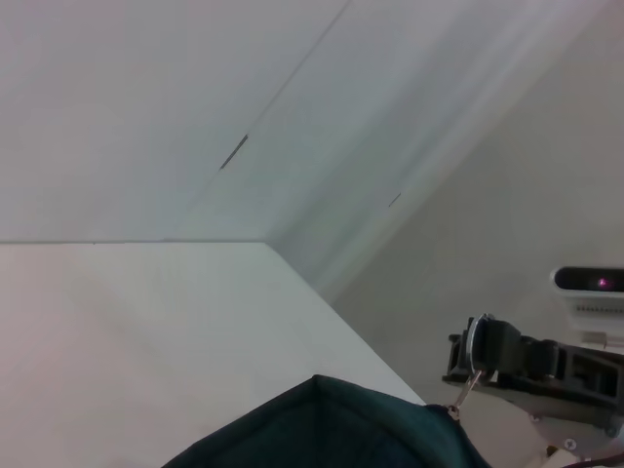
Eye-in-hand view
What is the distance between the camera and pixel column 231, row 153, in m? Round it. -> 0.58 metres.
What is the distance between the camera and pixel column 370, row 181, in m? Round it. -> 1.01 metres.
What is the distance between the camera and pixel column 24, row 215, in m? Round it. -> 0.43 metres.
What is the distance between the camera and pixel column 611, row 188, in m? Round it. -> 1.40 metres.
